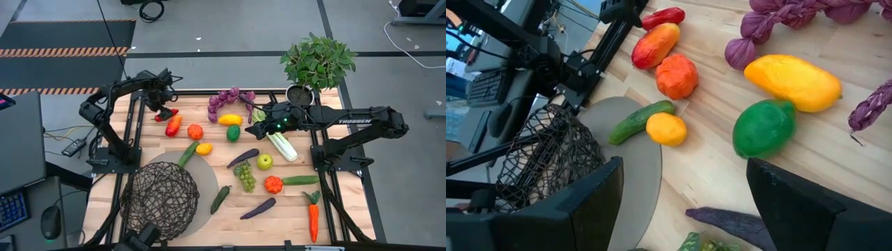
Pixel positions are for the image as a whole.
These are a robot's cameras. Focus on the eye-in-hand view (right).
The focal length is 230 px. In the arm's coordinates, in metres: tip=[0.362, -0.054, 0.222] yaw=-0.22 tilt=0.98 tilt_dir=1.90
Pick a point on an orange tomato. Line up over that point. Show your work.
Orange tomato: pixel (676, 75)
Going straight down, the gripper lands at: (788, 204)
Gap right in the image ≈ -0.118 m
Gap up in the image ≈ 0.206 m
Image right, in the arm's axes = (cos(yaw), sin(yaw)) = (cos(-0.22), sin(-0.22)) = (0.976, -0.218)
Image up, in the arm's axes = (-sin(yaw), cos(yaw)) = (0.218, 0.976)
Move = gap right · image right + gap up · image up = -0.118 · (0.976, -0.218) + 0.206 · (0.218, 0.976) = (-0.070, 0.227) m
Goal = tip + move = (0.362, -0.054) + (-0.070, 0.227) = (0.292, 0.173) m
Length of the move = √((-0.070)² + 0.227²) = 0.238 m
Lined up before the move (within 0.02 m)? 0.238 ≥ 0.02, so no
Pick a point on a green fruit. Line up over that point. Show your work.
Green fruit: pixel (763, 129)
Going straight down, the gripper lands at: (788, 204)
Gap right in the image ≈ 0.001 m
Gap up in the image ≈ 0.078 m
Image right, in the arm's axes = (cos(yaw), sin(yaw)) = (cos(-0.22), sin(-0.22)) = (0.976, -0.218)
Image up, in the arm's axes = (-sin(yaw), cos(yaw)) = (0.218, 0.976)
Move = gap right · image right + gap up · image up = 0.001 · (0.976, -0.218) + 0.078 · (0.218, 0.976) = (0.018, 0.076) m
Goal = tip + move = (0.362, -0.054) + (0.018, 0.076) = (0.380, 0.022) m
Length of the move = √(0.018² + 0.076²) = 0.078 m
Lined up before the move (within 0.02 m)? 0.078 ≥ 0.02, so no
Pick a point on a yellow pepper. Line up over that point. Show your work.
Yellow pepper: pixel (794, 83)
Going straight down, the gripper lands at: (788, 204)
Gap right in the image ≈ 0.043 m
Gap up in the image ≈ 0.132 m
Image right, in the arm's axes = (cos(yaw), sin(yaw)) = (cos(-0.22), sin(-0.22)) = (0.976, -0.218)
Image up, in the arm's axes = (-sin(yaw), cos(yaw)) = (0.218, 0.976)
Move = gap right · image right + gap up · image up = 0.043 · (0.976, -0.218) + 0.132 · (0.218, 0.976) = (0.071, 0.119) m
Goal = tip + move = (0.362, -0.054) + (0.071, 0.119) = (0.433, 0.065) m
Length of the move = √(0.071² + 0.119²) = 0.139 m
Lined up before the move (within 0.02 m)? 0.139 ≥ 0.02, so no
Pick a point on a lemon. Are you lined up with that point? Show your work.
Lemon: pixel (666, 129)
Going straight down, the gripper lands at: (788, 204)
Gap right in the image ≈ -0.146 m
Gap up in the image ≈ 0.119 m
Image right, in the arm's axes = (cos(yaw), sin(yaw)) = (cos(-0.22), sin(-0.22)) = (0.976, -0.218)
Image up, in the arm's axes = (-sin(yaw), cos(yaw)) = (0.218, 0.976)
Move = gap right · image right + gap up · image up = -0.146 · (0.976, -0.218) + 0.119 · (0.218, 0.976) = (-0.117, 0.148) m
Goal = tip + move = (0.362, -0.054) + (-0.117, 0.148) = (0.245, 0.094) m
Length of the move = √((-0.117)² + 0.148²) = 0.189 m
Lined up (within 0.02 m)? 0.189 ≥ 0.02, so no
